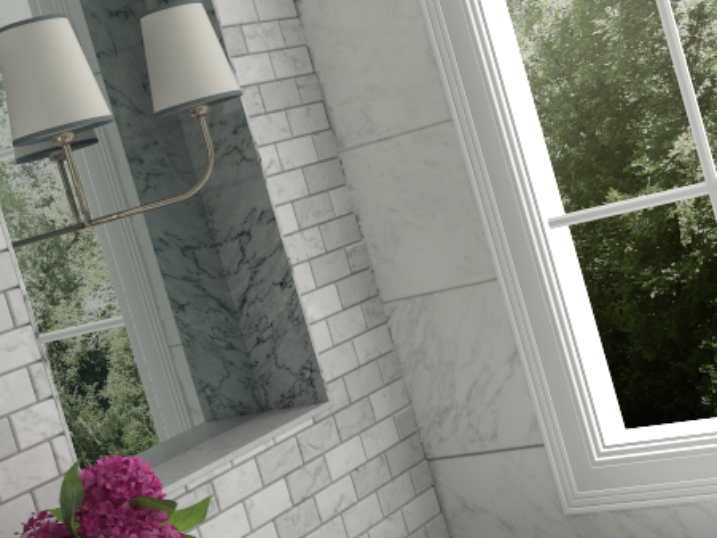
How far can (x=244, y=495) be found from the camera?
2857mm

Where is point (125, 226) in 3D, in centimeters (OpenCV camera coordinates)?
(-48, -9, 299)

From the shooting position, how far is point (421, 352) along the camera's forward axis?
3.28 meters

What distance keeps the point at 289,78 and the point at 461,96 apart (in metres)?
0.41

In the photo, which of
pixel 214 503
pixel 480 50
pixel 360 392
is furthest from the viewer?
pixel 360 392

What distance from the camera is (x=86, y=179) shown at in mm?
2931

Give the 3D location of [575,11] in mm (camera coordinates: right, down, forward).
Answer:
(1313, -1557, 8405)

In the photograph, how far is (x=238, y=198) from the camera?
3.12m

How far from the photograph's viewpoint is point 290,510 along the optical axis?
9.70ft

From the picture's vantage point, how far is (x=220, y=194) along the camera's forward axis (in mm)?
3145

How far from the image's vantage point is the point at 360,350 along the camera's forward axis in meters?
3.22

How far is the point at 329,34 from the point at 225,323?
695 millimetres

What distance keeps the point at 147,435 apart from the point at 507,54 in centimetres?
110

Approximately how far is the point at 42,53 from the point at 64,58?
39 mm

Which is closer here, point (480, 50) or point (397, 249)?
point (480, 50)

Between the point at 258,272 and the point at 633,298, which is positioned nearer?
the point at 258,272

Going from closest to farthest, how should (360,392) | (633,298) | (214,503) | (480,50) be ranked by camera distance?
1. (214,503)
2. (480,50)
3. (360,392)
4. (633,298)

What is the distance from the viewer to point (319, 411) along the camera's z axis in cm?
307

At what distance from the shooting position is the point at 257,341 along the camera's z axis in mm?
3183

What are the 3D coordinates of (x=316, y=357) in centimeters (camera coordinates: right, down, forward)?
(-9, 19, 310)

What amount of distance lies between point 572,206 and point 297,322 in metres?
5.84

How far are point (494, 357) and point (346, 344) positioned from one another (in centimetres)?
33

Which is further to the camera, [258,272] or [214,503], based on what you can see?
[258,272]
